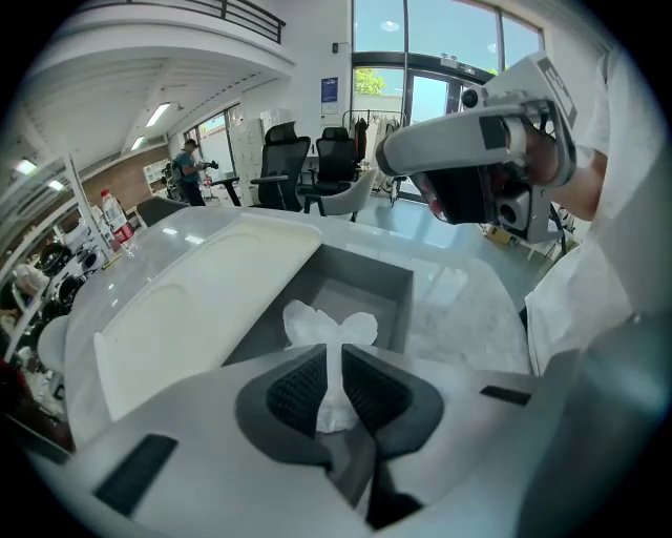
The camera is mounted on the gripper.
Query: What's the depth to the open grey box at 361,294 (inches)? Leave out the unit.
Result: 7.8
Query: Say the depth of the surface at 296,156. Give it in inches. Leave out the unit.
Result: 40.5
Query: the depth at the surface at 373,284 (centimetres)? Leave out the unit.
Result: 19.0
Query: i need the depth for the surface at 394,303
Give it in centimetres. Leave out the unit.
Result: 18.7
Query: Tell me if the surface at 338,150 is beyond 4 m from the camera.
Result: no
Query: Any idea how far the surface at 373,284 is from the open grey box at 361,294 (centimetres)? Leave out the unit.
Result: 2.1
